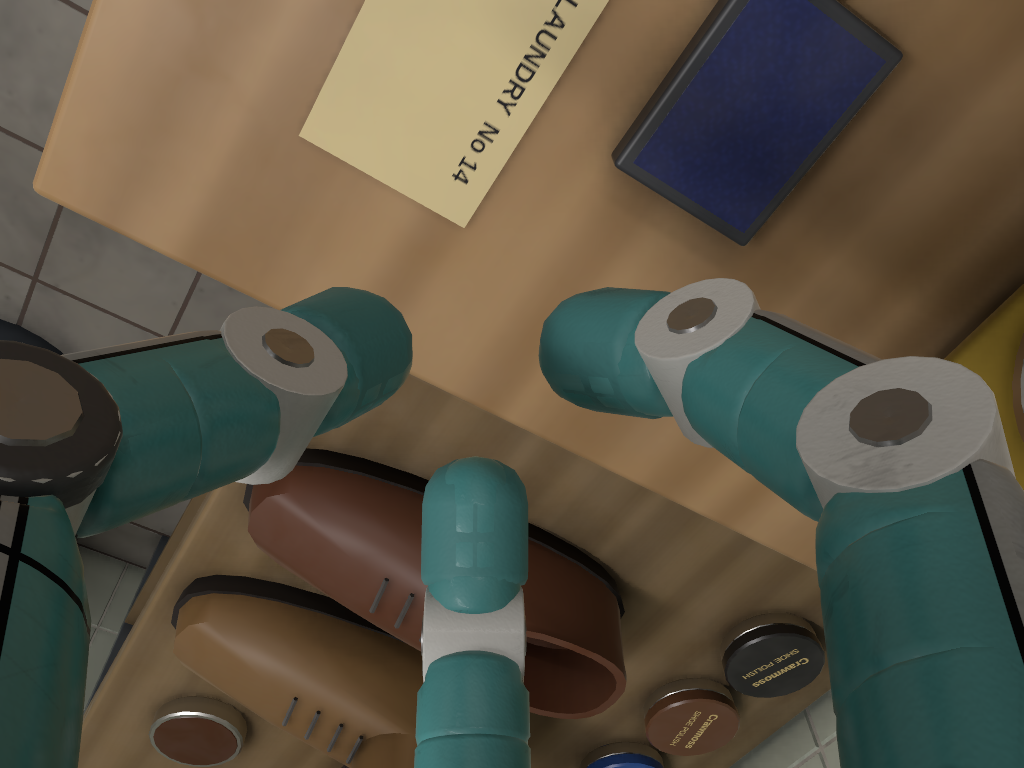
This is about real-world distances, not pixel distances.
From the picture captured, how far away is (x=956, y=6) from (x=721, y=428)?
252 millimetres

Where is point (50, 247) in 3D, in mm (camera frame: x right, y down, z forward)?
(-660, -195, 1211)

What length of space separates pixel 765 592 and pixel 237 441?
0.576 meters

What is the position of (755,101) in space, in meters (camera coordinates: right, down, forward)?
(0.080, -0.093, 0.280)

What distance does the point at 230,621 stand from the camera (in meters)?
0.553

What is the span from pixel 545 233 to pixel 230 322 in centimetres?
22.6

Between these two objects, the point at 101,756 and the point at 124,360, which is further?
the point at 101,756

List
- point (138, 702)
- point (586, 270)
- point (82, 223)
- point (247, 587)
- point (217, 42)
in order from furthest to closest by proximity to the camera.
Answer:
point (82, 223), point (138, 702), point (247, 587), point (586, 270), point (217, 42)

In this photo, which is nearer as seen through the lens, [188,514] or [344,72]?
[344,72]

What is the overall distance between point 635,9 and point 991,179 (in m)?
0.148

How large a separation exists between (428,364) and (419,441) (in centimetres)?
18.0

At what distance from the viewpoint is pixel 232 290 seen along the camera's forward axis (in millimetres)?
1258

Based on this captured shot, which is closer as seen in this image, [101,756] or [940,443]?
[940,443]

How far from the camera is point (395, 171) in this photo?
0.300 meters

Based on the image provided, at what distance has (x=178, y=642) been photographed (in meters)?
0.560

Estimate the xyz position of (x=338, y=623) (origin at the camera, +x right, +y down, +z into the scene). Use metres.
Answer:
(-0.120, 0.165, 0.584)

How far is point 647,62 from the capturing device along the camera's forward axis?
284 millimetres

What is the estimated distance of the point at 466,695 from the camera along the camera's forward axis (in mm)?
128

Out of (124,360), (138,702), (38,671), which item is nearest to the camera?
(38,671)

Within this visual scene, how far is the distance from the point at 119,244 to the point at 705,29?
1132 mm

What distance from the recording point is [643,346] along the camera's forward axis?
0.356 feet

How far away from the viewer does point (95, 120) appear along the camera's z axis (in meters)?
0.288

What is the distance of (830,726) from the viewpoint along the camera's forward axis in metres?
0.667
